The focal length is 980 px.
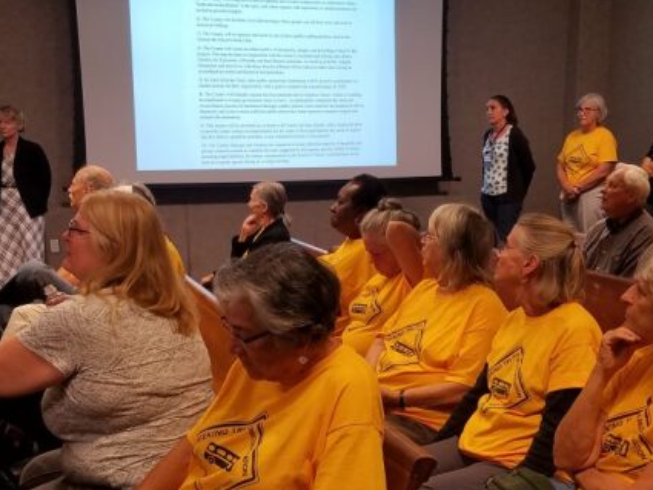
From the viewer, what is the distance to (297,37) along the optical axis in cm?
770

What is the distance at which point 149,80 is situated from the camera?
7.48 m

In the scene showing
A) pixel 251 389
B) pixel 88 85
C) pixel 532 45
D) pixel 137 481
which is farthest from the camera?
pixel 532 45

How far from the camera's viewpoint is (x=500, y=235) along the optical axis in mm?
7505

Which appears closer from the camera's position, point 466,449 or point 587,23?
point 466,449

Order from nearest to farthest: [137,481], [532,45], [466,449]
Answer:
[137,481] < [466,449] < [532,45]

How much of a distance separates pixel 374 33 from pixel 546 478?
248 inches

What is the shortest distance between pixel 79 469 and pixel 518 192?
5.63m

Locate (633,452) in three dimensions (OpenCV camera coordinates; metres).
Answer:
(0.61, 0.41, 1.93)

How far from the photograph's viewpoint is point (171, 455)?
6.32ft

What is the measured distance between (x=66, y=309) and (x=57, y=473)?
655 millimetres

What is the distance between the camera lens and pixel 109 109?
7459 millimetres

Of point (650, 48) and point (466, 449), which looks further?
point (650, 48)

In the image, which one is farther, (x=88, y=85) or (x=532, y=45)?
(x=532, y=45)

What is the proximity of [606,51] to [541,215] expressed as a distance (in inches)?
262

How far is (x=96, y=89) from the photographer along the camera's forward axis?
7.40 meters

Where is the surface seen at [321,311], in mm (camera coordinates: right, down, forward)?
(-8, 112, 1645)

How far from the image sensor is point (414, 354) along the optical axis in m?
2.96

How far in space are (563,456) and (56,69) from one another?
6374 millimetres

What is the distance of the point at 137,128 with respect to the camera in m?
7.54

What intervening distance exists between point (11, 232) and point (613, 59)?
17.3 ft

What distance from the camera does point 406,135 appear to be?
26.9 ft

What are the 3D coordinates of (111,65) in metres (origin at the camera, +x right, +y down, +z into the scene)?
(-1.60, -1.33, 7.40)
